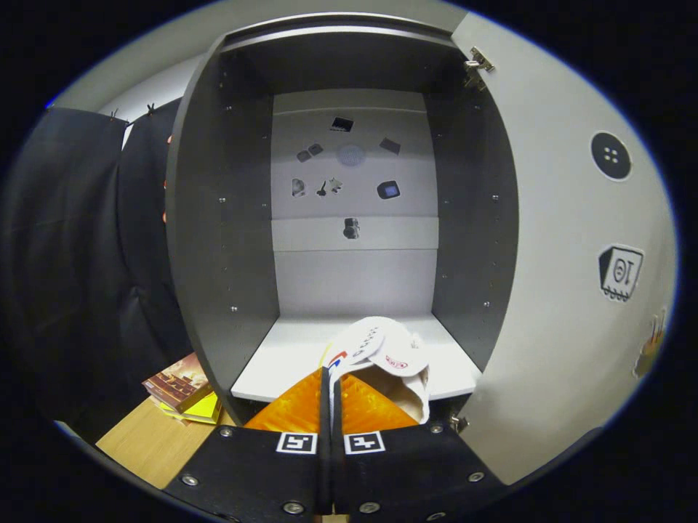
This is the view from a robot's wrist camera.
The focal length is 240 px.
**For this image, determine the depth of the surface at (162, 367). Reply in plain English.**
About 68.1cm from the camera.

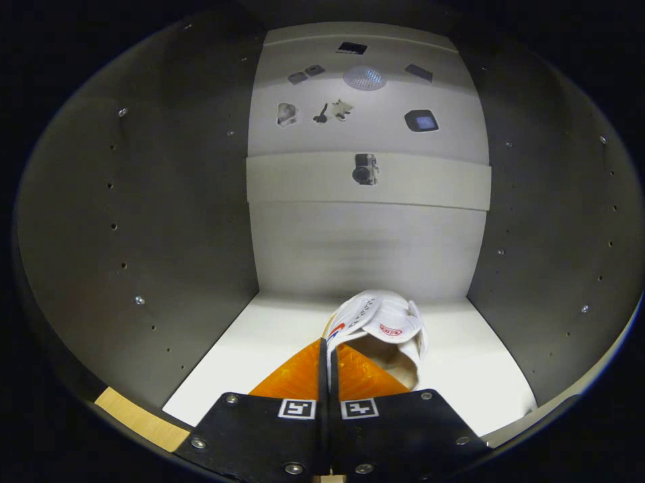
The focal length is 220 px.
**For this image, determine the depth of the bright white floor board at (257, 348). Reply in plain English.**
About 20.5cm from the camera.

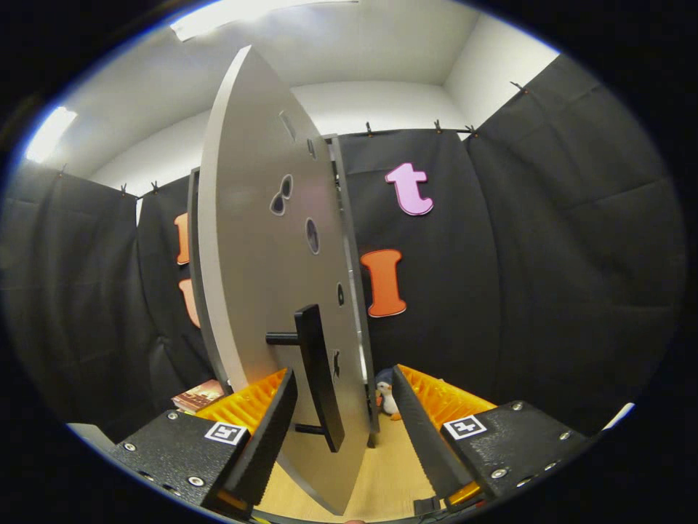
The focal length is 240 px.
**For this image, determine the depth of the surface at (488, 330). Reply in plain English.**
About 94.7cm from the camera.

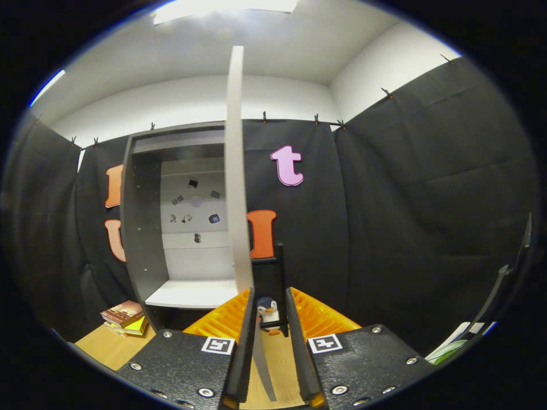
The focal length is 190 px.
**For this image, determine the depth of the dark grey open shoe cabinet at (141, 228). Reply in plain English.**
About 51.5cm from the camera.

